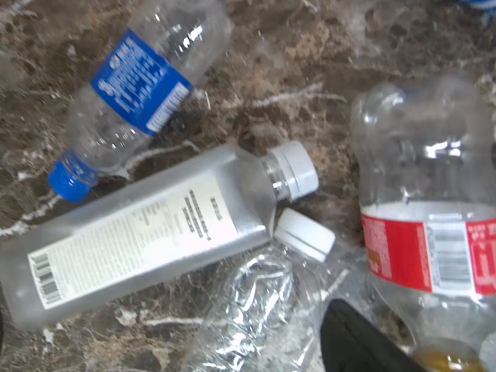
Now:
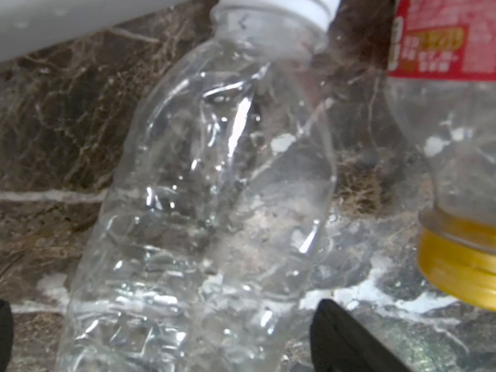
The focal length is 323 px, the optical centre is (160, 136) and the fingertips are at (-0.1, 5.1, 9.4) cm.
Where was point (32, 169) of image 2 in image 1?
[187, 306]
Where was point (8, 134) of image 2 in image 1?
[176, 289]
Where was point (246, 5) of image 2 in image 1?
[282, 239]
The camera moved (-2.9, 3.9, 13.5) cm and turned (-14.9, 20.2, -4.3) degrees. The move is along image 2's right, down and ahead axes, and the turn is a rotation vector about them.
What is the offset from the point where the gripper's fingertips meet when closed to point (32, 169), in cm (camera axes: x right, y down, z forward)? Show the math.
Match in image 1: (187, 306)
Lens distortion: small, but non-square pixels can throw off triangulation
Depth by eye ≈ 11.1 cm
Right of the camera = (x − centre x) × depth / focal length = (32 − 160) × 11.1 / 323 = -4.4 cm
Down from the camera = (y − centre y) × depth / focal length = (169 − 136) × 11.1 / 323 = 1.1 cm
Offset = (right, down, depth) − fingertips = (-4.4, 1.1, 11.1) − (-0.1, 5.1, 9.4) = (-4.3, -4.0, 1.7) cm
If I closed now, would that point be between the fingertips? no
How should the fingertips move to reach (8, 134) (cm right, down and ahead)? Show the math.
Match in image 1: (176, 289)
Lens distortion: small, but non-square pixels can throw off triangulation
Depth by eye ≈ 10.8 cm
Right of the camera = (x − centre x) × depth / focal length = (8 − 160) × 10.8 / 323 = -5.1 cm
Down from the camera = (y − centre y) × depth / focal length = (134 − 136) × 10.8 / 323 = -0.1 cm
Offset = (right, down, depth) − fingertips = (-5.1, -0.1, 10.8) − (-0.1, 5.1, 9.4) = (-5.0, -5.2, 1.4) cm
If I closed now, would that point be between the fingertips? no
